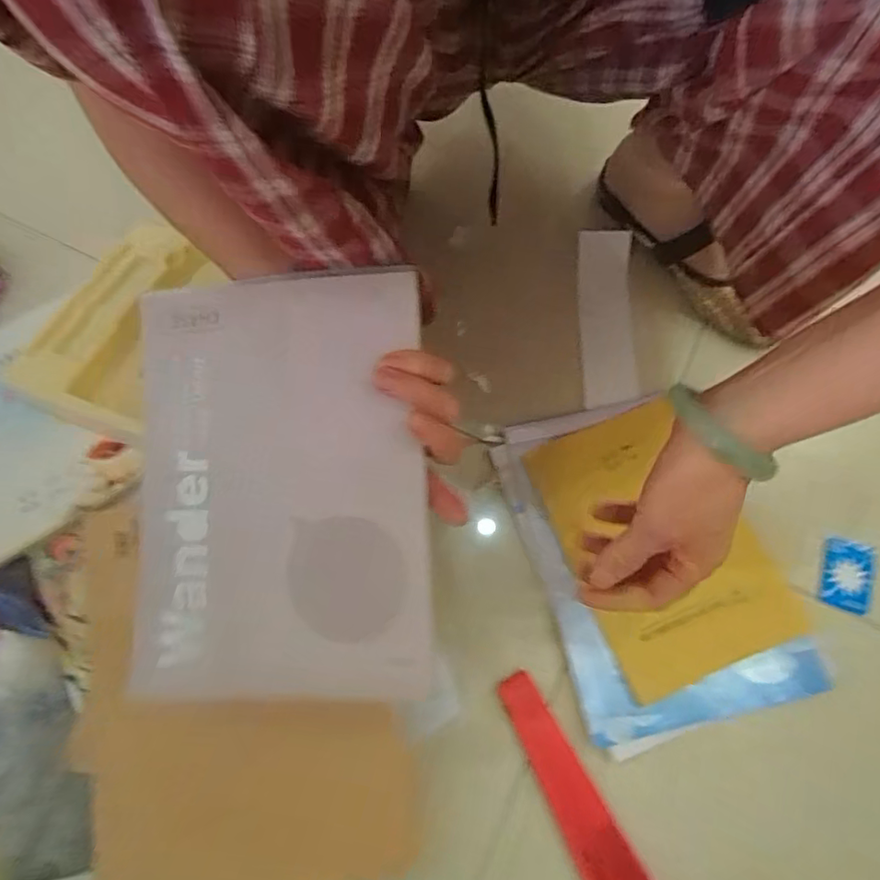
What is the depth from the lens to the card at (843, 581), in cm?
44.9
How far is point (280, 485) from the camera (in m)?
0.33
